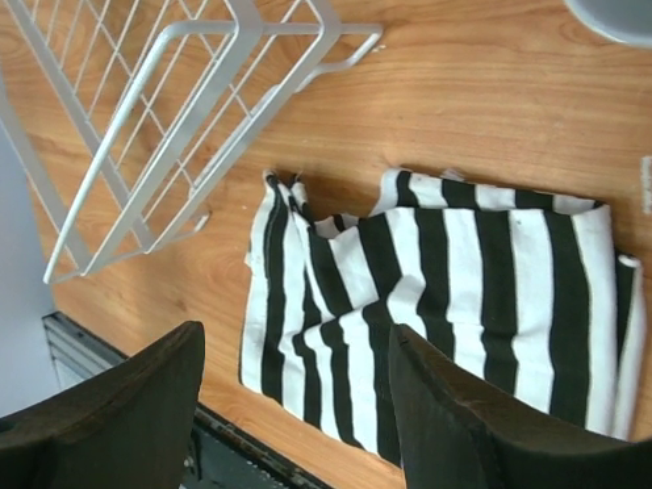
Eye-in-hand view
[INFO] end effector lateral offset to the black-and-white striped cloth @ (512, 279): right by 108 mm
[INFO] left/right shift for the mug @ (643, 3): right by 102 mm
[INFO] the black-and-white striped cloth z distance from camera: 266 mm
